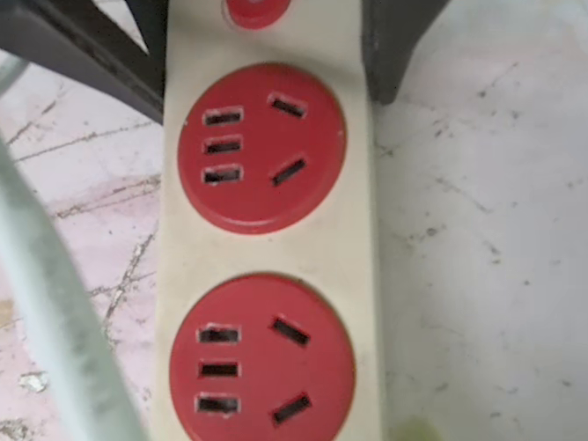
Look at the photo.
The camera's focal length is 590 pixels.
[request] How far is the cream power strip located at column 272, row 261 from me, looking through this camera? Use cm. Number only.
[reply] 12.0
[request] camera to the spot at column 273, row 62 distance pls
Use cm. Number only.
[reply] 13.5
[request] What is the direct line distance between the spot at column 335, row 227 and the cream power strip located at column 272, row 261? Use cm. Number only.
[reply] 1.4
[request] Check whether the spot at column 181, row 167 lies at a greater depth than the spot at column 111, row 128.
[reply] No.
[request] Determine the distance from the spot at column 86, row 185 to the spot at column 335, row 106. Use cm. Number only.
[reply] 8.6
[request] need distance the spot at column 273, row 62 to the spot at column 180, row 158
Use cm. Number only.
[reply] 2.9
